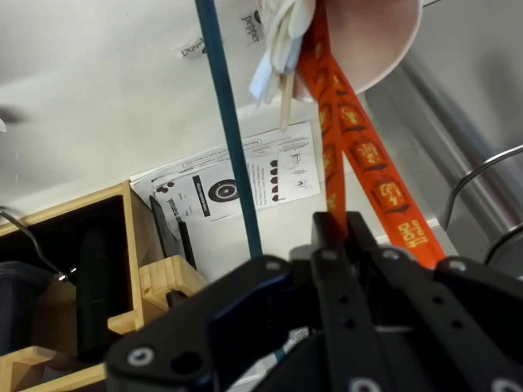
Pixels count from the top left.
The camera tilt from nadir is 55 deg.
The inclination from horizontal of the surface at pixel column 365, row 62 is 60 deg.
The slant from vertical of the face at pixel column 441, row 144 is 4 deg.
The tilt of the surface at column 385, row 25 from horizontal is 62 deg.
